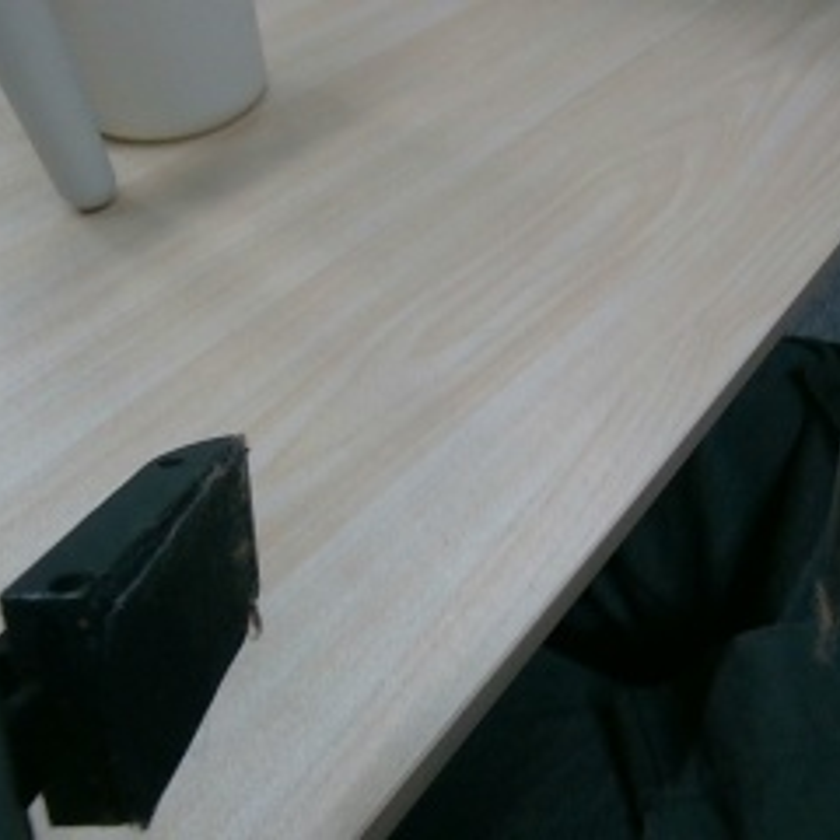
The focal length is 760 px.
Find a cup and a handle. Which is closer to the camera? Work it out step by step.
Cup: pixel (173, 57), depth ~ 23.5 cm
Handle: pixel (43, 92), depth ~ 19.9 cm
Depths: 19.9 < 23.5
Answer: handle
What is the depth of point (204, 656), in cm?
8.4
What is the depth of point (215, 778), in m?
0.129
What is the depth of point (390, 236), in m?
0.224
